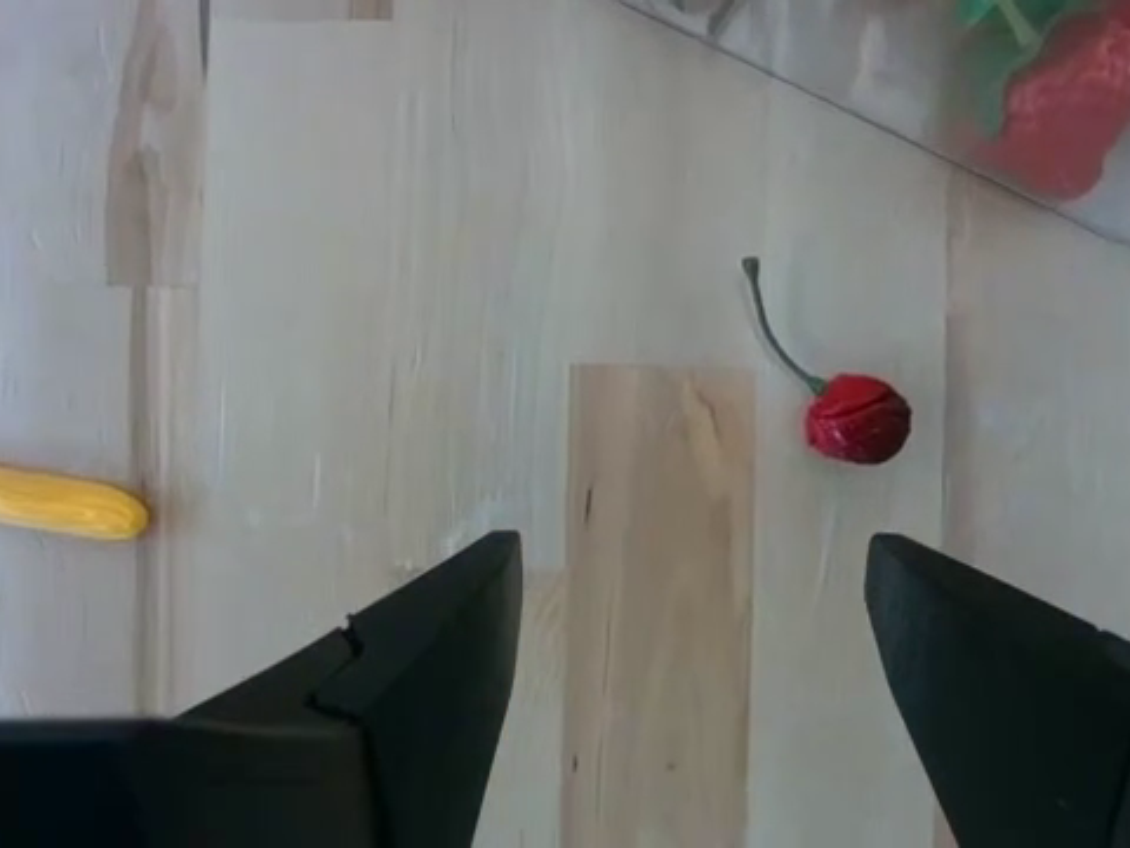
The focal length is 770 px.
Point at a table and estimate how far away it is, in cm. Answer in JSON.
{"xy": [679, 684], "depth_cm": 17.8}
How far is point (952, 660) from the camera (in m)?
0.083
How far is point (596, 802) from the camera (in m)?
0.178
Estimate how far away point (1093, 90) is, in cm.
14.7
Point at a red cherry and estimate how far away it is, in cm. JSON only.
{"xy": [858, 422], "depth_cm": 16.2}
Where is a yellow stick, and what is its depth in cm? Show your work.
Pixel: (10, 493)
Edge pixels: (4, 524), (12, 466)
Apparent span = sqrt((12 - 4)**2 + (524 - 466)**2) = 59 px
Real span ~ 1.3 cm
Distance = focal length * real span / apparent span = 770 * 1.3 / 59 = 17.0 cm
